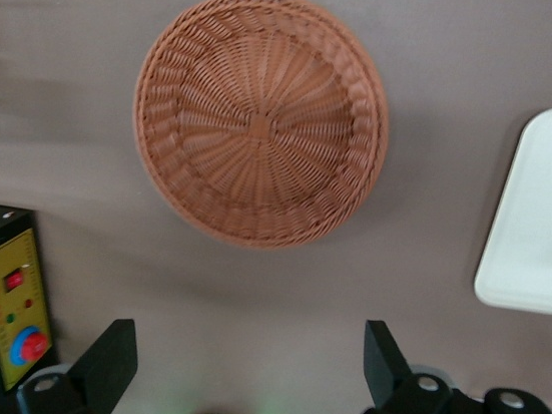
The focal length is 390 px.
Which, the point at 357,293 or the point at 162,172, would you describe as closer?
the point at 162,172

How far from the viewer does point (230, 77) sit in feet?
1.516

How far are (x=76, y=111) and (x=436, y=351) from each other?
619mm

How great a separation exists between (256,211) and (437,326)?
1.032ft

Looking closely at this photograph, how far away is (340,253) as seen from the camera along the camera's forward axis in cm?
54.4

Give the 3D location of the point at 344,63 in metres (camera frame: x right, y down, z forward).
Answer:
(0.074, -0.156, 0.419)

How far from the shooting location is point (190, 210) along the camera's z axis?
1.636 ft

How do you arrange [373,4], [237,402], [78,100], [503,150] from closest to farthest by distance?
[373,4]
[503,150]
[78,100]
[237,402]

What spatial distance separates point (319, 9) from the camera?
1.247 ft

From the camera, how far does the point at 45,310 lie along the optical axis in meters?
0.648

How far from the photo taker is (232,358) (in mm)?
648

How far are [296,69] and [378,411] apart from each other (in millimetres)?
415

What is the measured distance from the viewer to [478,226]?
49.9cm

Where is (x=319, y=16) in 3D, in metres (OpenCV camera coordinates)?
(0.043, -0.190, 0.383)

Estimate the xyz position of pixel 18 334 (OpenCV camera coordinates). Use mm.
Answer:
(-387, 191, 590)

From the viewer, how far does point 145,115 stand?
1.502ft

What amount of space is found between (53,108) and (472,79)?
1.752 ft

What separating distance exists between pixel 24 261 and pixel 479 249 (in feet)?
2.134

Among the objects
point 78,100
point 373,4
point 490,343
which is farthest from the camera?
point 490,343

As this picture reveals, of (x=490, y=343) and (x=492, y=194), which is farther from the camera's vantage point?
(x=490, y=343)

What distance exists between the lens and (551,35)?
0.407 metres

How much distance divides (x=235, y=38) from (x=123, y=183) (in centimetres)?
25.9

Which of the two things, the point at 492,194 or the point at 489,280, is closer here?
the point at 492,194
